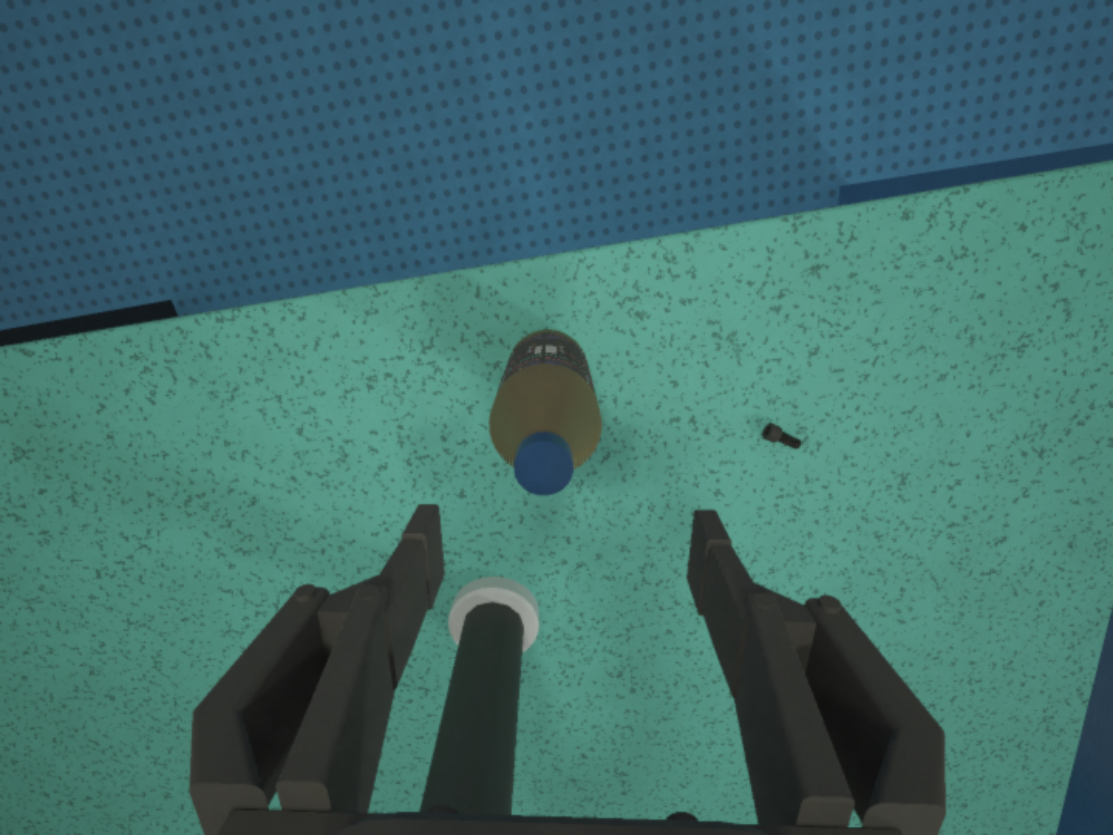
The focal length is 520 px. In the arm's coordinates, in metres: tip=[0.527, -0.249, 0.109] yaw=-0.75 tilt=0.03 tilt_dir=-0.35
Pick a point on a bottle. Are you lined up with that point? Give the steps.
Bottle: pixel (546, 412)
Going straight down, the gripper lands at: (560, 411)
Error right in the image ≈ -0.007 m
Error up in the image ≈ 0.000 m
Image right, in the arm's axes = (cos(yaw), sin(yaw)) = (cos(-0.75), sin(-0.75)) = (0.732, -0.682)
Image up, in the arm's axes = (-sin(yaw), cos(yaw)) = (0.682, 0.732)
Move = error right × image right + error up × image up = -0.007 × (0.732, -0.682) + 0.000 × (0.682, 0.732) = (-0.005, 0.005) m
New position = tip + move = (0.527, -0.249) + (-0.005, 0.005) = (0.522, -0.244) m
Length of the move = √((-0.005)² + 0.005²) = 0.007 m
Lined up (within 0.02 m)? 0.007 < 0.02, so yes
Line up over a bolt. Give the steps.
Bolt: pixel (779, 436)
Going straight down, the gripper lands at: (560, 411)
Error right in the image ≈ 0.193 m
Error up in the image ≈ -0.074 m
Image right, in the arm's axes = (cos(yaw), sin(yaw)) = (cos(-0.75), sin(-0.75)) = (0.732, -0.682)
Image up, in the arm's axes = (-sin(yaw), cos(yaw)) = (0.682, 0.732)
Move = error right × image right + error up × image up = 0.193 × (0.732, -0.682) + (-0.074) × (0.682, 0.732) = (0.091, -0.186) m
New position = tip + move = (0.527, -0.249) + (0.091, -0.186) = (0.618, -0.435) m
Length of the move = √(0.091² + (-0.186)²) = 0.207 m
Lined up before moving (within 0.02 m)? 0.207 ≥ 0.02, so no
